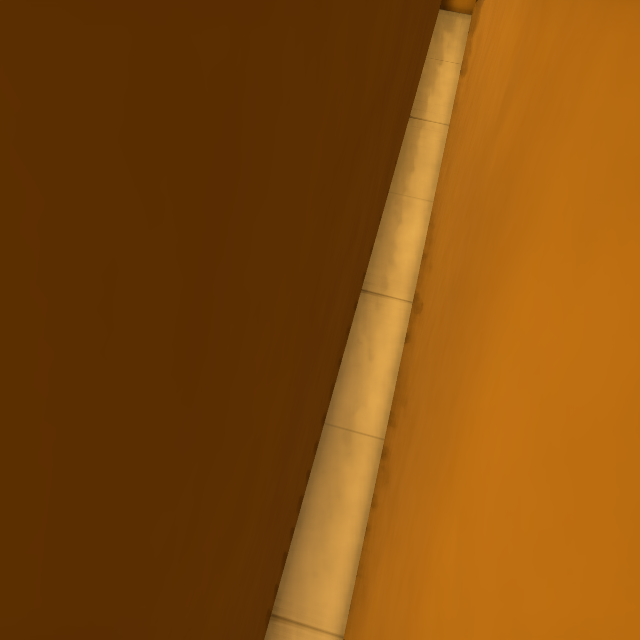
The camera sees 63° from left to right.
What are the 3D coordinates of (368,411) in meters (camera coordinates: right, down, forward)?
(0.129, 0.243, 1.377)

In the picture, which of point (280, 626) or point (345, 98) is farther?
point (280, 626)

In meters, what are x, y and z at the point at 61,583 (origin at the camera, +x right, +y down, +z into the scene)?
(-0.065, 0.066, 0.130)

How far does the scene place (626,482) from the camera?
185mm

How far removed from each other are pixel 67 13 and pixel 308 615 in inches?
48.64

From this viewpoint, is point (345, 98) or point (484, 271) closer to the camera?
point (345, 98)

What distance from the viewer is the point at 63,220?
0.095 metres

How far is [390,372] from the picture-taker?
144.4 centimetres

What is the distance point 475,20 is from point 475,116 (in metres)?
1.281

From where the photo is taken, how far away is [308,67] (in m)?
0.248

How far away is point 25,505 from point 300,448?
68.9cm

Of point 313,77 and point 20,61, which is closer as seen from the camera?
point 20,61

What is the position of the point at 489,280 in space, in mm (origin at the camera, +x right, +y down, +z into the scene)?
(167, -39, 513)

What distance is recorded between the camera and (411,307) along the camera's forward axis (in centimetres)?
156.8

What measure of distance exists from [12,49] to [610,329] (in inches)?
9.17

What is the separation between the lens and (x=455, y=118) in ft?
5.743

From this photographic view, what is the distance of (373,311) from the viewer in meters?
1.553

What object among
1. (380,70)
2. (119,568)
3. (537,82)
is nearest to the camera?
(119,568)

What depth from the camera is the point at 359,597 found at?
3.214 feet

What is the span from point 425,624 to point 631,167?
0.371m

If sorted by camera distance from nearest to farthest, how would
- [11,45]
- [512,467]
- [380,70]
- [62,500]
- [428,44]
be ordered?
1. [11,45]
2. [62,500]
3. [512,467]
4. [380,70]
5. [428,44]

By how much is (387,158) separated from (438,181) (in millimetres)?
698

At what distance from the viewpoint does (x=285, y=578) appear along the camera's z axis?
115.0cm
